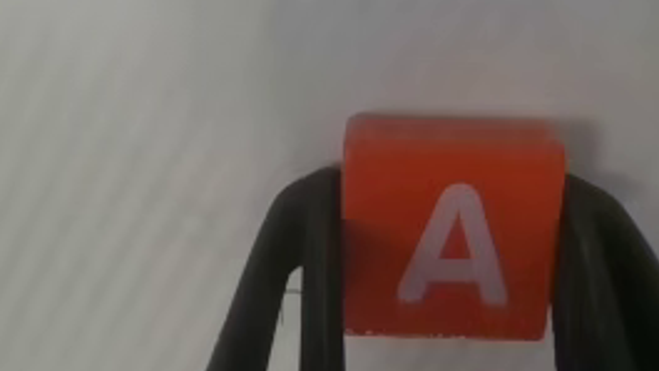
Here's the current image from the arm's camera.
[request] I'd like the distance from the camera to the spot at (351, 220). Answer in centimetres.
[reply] 11.1
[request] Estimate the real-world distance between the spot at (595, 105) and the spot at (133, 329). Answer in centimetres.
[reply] 8.3
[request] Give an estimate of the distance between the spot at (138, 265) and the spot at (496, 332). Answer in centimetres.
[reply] 5.8
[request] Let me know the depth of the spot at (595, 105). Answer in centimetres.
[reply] 11.9
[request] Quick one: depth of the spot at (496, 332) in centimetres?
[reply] 11.5
